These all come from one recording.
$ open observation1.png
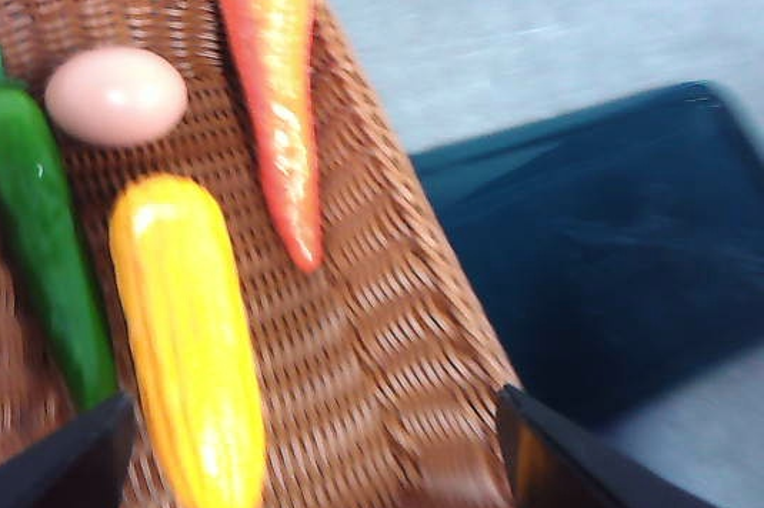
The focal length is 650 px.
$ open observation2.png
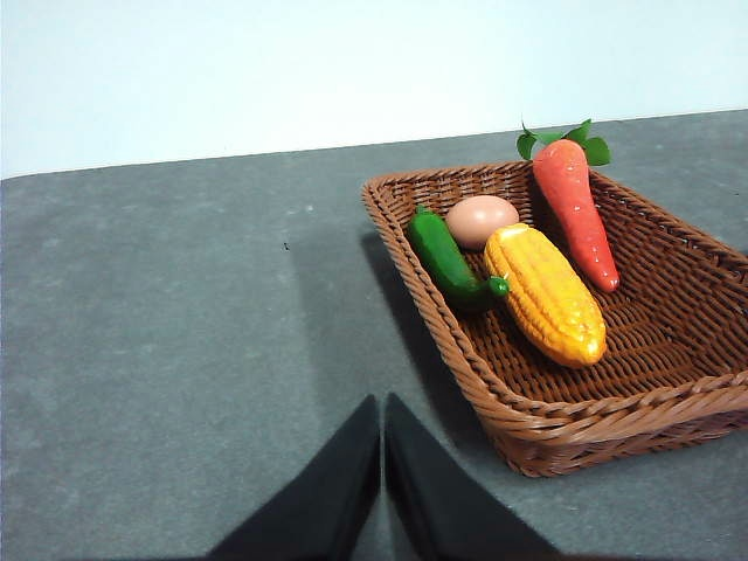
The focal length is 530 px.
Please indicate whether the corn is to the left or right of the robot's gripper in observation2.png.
Right
